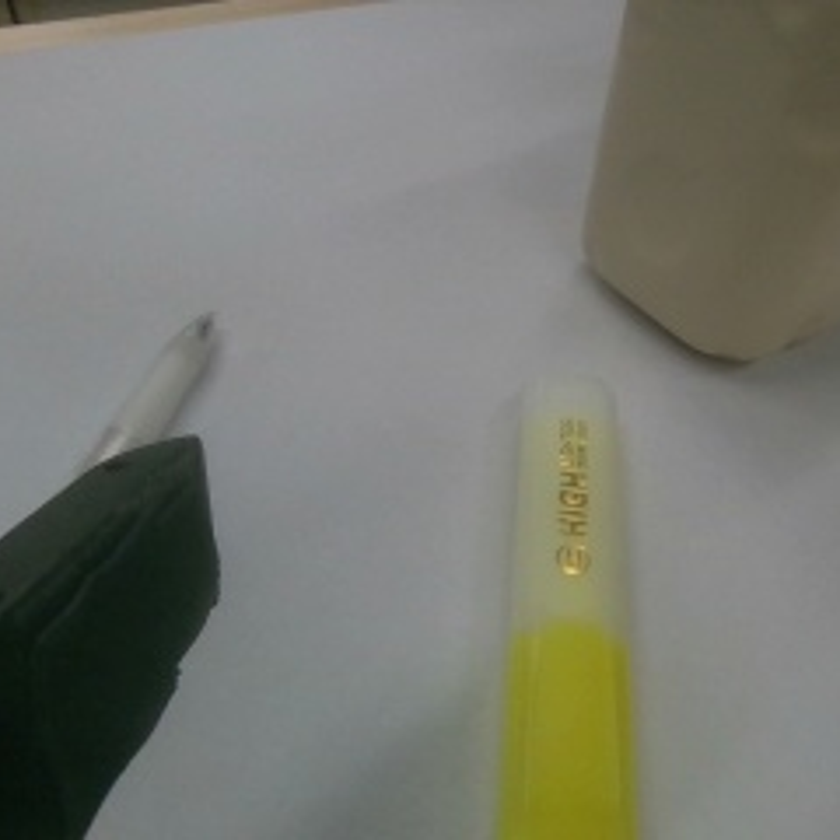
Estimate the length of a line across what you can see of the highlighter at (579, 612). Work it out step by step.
Real size ~ 2.5 cm
Opposite edges: (512, 612), (628, 612)
Apparent size = 628 - 512 = 116 px
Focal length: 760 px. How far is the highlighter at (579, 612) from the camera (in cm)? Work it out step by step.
Depth = focal length * real size / apparent size = 760 * 2.5 / 116 = 16.4 cm
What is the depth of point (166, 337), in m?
0.225
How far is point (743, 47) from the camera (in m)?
0.180
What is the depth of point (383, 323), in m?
0.238
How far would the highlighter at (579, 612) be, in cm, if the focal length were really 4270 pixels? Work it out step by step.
Depth = focal length * real size / apparent size = 4270 * 2.5 / 116 = 92.0 cm
